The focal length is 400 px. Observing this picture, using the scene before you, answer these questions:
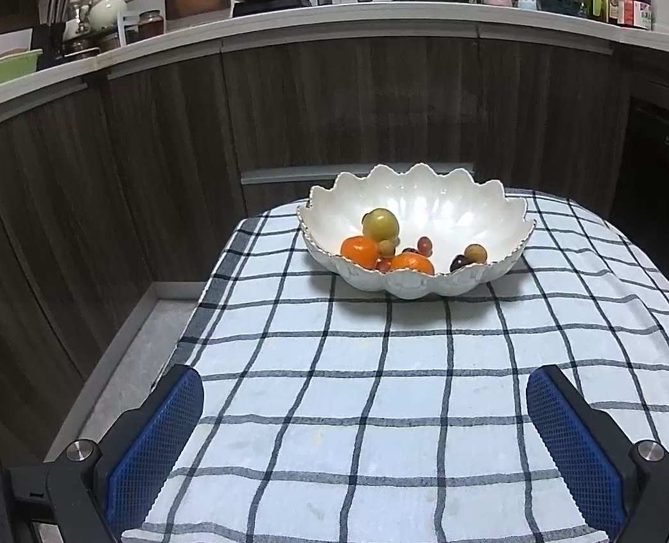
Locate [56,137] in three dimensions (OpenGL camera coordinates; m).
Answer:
(-0.663, 0.303, -0.720)

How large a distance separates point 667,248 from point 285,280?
31.15 inches

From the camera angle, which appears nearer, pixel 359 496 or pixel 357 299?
pixel 359 496

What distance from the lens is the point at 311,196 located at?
50.5 cm

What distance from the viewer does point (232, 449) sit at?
0.28 m

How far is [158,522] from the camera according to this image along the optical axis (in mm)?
223

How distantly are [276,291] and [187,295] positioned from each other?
2.882 ft

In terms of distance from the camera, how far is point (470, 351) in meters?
0.35

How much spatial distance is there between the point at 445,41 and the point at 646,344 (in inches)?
28.58

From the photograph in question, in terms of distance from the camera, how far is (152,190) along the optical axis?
3.335 ft

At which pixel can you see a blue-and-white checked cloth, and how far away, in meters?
(408, 397), 0.312 meters

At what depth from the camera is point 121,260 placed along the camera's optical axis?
40.66 inches

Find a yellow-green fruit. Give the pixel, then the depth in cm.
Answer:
(381, 224), 48.2 cm

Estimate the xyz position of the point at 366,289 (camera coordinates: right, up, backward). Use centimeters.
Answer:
(3.3, -1.8, -40.1)

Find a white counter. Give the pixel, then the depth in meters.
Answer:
[344,18], 0.710 meters

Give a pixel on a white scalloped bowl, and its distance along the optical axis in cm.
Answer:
(453, 198), 54.7 cm

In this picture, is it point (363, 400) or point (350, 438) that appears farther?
point (363, 400)

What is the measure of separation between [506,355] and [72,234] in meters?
0.95

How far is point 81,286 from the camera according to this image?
0.85 metres

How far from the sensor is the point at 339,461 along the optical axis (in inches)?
10.51

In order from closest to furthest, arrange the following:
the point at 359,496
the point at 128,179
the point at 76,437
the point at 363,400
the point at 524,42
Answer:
the point at 359,496 < the point at 363,400 < the point at 524,42 < the point at 76,437 < the point at 128,179
